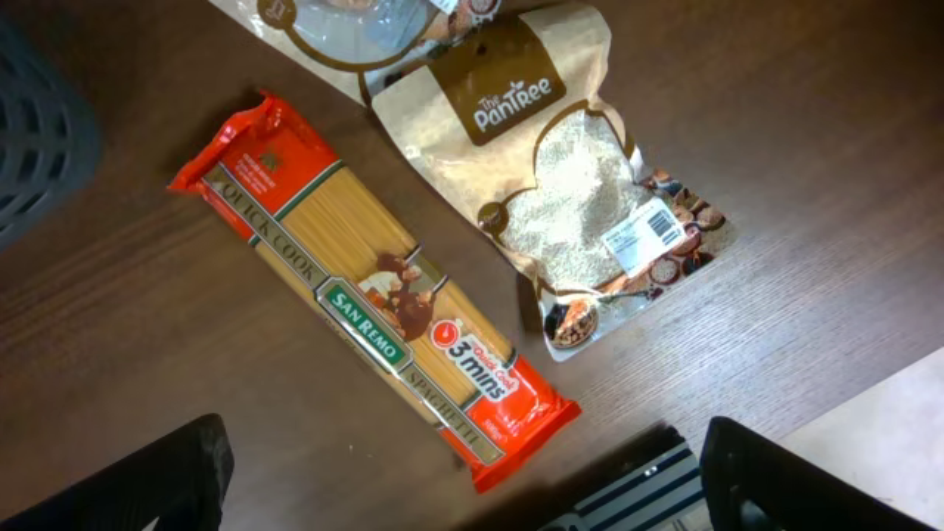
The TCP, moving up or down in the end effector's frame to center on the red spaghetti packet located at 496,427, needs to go 17.8 centimeters down.
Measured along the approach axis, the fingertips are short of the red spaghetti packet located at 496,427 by 19.3 centimeters.
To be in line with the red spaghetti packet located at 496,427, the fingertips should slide 1.9 centimeters right.
